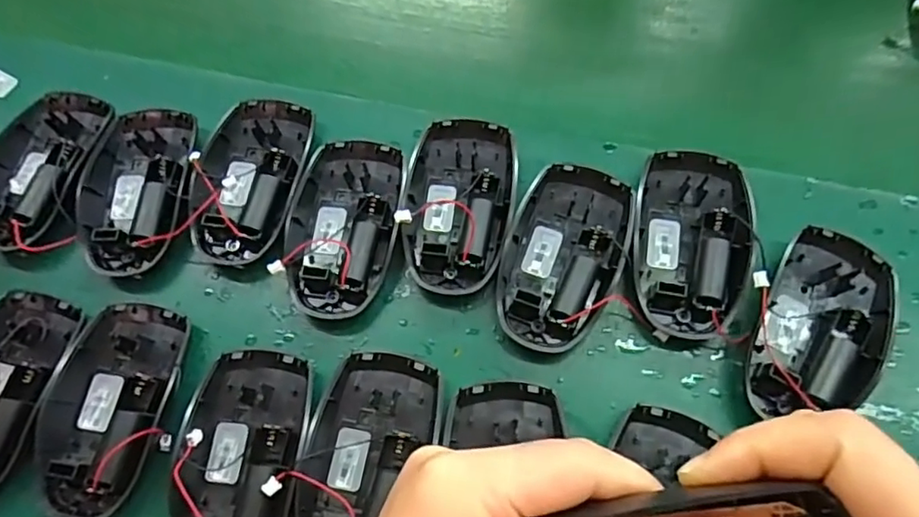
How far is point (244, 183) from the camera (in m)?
0.332
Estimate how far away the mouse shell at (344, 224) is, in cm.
32.9
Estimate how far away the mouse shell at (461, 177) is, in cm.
33.2
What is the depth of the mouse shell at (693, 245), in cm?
31.3
